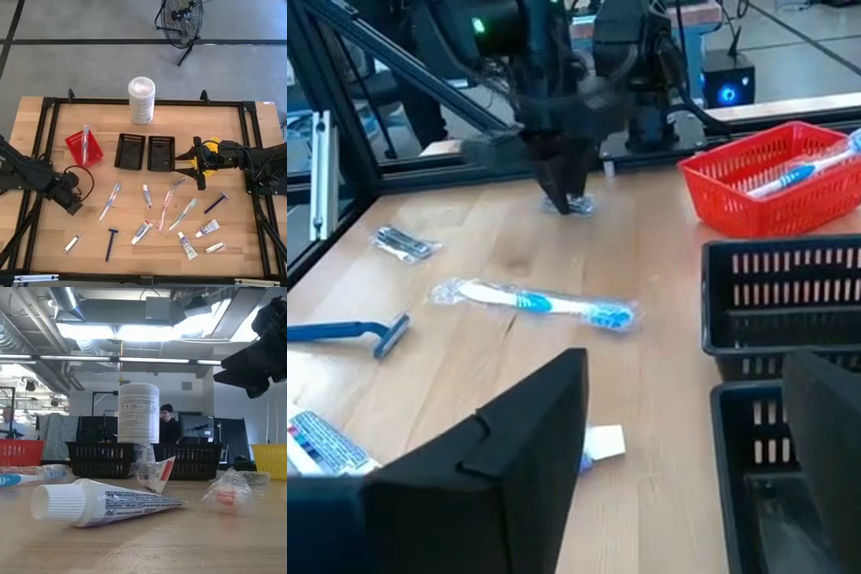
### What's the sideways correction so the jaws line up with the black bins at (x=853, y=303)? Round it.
right: 14 centimetres

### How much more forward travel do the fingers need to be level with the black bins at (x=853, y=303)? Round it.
~24 centimetres

